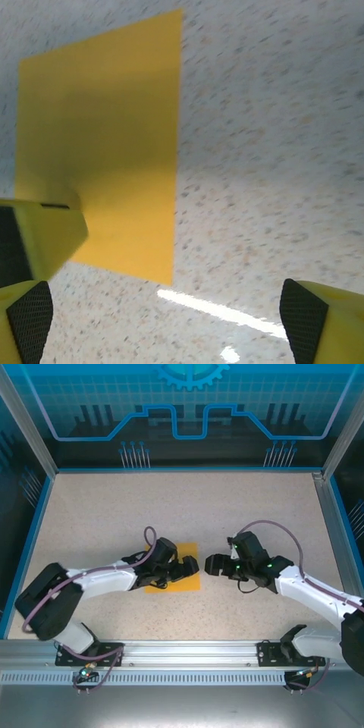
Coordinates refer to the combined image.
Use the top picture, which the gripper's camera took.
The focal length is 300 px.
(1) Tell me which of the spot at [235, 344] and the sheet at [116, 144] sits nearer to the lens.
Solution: spot at [235, 344]
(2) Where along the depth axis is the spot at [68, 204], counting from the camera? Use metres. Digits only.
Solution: 0.25
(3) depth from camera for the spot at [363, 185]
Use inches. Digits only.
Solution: 6
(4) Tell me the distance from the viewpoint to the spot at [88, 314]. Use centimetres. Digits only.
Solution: 24
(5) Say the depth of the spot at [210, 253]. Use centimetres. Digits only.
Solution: 19
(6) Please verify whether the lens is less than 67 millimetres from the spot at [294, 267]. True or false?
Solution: false
